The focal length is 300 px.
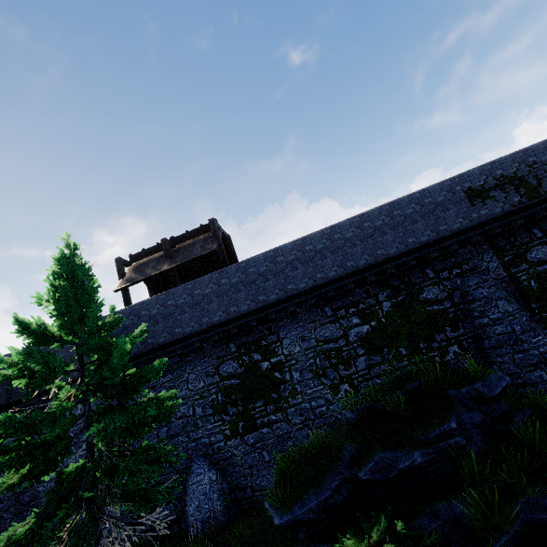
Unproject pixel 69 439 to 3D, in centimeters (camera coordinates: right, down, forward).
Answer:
(-491, 399, 724)

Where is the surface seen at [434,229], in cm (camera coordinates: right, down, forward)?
(745, -202, 1372)

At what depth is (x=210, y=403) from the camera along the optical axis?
14.4 m

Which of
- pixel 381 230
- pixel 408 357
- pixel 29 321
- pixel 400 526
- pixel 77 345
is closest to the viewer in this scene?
pixel 400 526

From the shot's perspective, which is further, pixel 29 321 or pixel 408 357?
pixel 408 357

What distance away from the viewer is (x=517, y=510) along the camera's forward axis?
639 centimetres

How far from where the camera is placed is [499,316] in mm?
12110

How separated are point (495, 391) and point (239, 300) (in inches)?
406

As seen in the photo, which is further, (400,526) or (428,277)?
(428,277)

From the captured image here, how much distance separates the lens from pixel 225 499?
1301 cm

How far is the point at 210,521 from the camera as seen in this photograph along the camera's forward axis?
12.2m

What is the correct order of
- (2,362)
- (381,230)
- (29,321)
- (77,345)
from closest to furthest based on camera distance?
1. (2,362)
2. (29,321)
3. (77,345)
4. (381,230)

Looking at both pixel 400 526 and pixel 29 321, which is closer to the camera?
pixel 400 526

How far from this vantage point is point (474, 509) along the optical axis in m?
6.44

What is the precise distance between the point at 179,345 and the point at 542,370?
14984 mm

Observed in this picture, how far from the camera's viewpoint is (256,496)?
13188mm

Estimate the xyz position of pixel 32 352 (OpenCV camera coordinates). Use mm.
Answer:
(-5448, 1788, 6771)

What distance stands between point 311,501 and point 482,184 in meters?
14.5

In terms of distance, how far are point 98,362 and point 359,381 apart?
34.0ft

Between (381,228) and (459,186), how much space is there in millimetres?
4097

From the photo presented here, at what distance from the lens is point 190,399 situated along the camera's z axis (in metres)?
14.6

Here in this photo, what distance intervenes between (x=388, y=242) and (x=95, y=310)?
12.0 meters

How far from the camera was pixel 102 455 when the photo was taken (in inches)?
286
